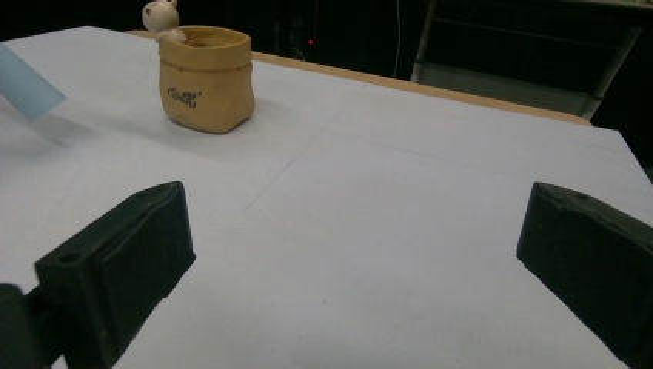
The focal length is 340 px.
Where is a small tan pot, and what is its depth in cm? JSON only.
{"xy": [205, 80], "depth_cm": 27.4}
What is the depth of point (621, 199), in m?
0.26
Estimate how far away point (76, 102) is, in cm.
34.0
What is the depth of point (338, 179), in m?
0.26
